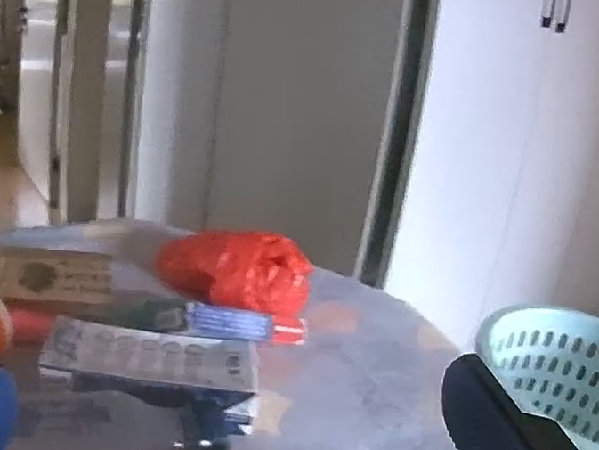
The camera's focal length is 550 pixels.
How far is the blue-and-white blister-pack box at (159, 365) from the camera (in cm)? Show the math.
Real span ≈ 12.9 cm
Edge pixels: (42, 350), (256, 379)
Apparent span = √((256 − 42)² + (379 − 350)²) = 216 px
Depth = focal length × real span / apparent span = 550 × 12.9 / 216 = 32.8 cm
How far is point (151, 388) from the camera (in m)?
0.301
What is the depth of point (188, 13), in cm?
112.6
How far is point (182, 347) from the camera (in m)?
0.338
